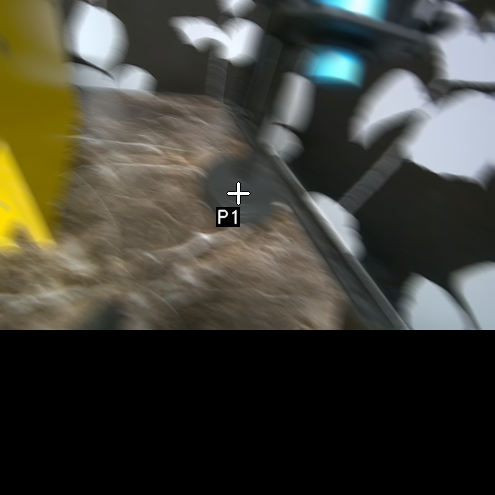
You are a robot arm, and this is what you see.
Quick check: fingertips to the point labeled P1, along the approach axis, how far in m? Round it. 0.17m
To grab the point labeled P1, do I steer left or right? right
